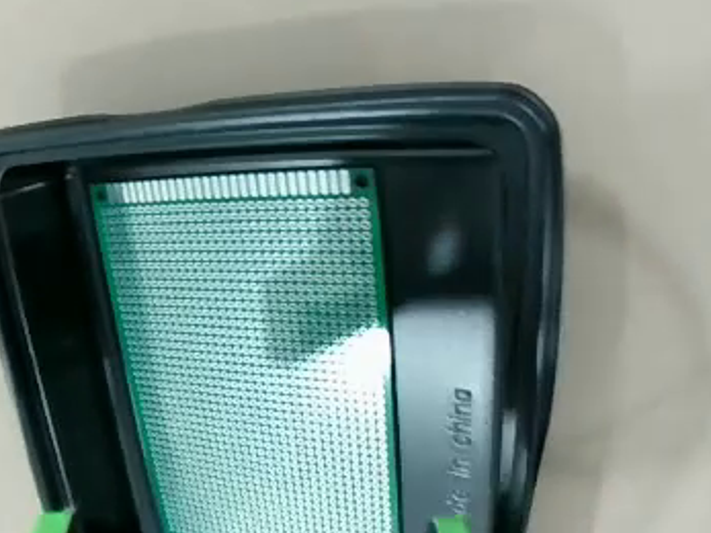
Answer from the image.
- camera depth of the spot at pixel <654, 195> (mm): 141
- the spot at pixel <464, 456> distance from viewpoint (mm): 173
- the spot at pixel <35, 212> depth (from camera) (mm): 179
